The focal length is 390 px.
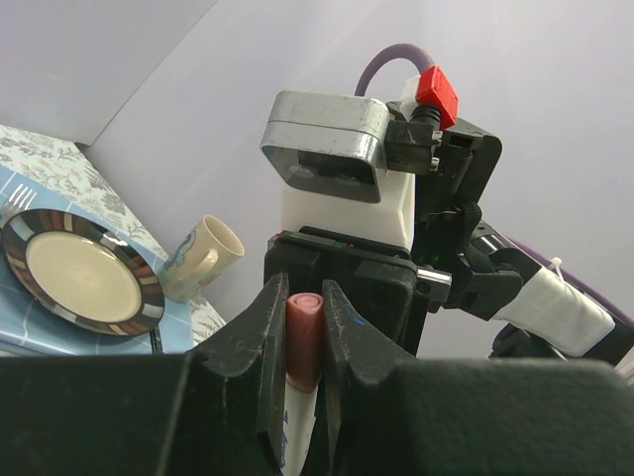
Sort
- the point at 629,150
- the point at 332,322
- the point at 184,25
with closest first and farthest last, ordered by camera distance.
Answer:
the point at 332,322
the point at 629,150
the point at 184,25

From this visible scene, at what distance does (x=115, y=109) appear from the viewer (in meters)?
0.82

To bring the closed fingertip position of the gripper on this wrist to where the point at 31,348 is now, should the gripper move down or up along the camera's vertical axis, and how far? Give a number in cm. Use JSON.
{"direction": "down", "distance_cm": 8.9}

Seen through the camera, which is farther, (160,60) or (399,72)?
(160,60)

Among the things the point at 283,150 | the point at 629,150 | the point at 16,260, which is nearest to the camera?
the point at 283,150

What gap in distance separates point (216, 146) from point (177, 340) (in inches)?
15.86

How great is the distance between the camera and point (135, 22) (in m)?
0.68

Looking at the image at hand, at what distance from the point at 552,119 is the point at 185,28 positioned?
0.71m

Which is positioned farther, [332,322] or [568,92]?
[568,92]

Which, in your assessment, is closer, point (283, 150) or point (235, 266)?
point (283, 150)

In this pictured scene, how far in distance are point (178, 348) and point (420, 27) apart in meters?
0.69

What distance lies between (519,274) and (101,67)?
768 millimetres

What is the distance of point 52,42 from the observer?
605 mm

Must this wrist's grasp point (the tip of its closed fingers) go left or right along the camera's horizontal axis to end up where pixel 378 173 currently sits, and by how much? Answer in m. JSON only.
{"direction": "right", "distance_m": 0.025}

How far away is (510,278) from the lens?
0.814ft

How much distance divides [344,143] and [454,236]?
13.6cm

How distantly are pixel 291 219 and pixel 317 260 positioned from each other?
0.03m

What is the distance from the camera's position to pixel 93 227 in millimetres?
580

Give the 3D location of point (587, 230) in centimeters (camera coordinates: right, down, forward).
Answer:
(47.5, -1.9, 65.5)

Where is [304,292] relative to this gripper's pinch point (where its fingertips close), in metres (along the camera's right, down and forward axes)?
(0.000, 0.002, 0.003)

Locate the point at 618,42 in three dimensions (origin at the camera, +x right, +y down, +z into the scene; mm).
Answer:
(511, -329, 635)

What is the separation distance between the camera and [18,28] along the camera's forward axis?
1.818 feet

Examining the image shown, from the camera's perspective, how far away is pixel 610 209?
2.118 feet

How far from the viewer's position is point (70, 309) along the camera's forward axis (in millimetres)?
453

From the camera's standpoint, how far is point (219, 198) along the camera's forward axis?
0.80 m

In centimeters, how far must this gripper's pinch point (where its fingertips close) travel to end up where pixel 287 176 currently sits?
4.4

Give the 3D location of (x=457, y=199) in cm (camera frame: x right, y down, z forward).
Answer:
(8.4, -2.4, 22.1)
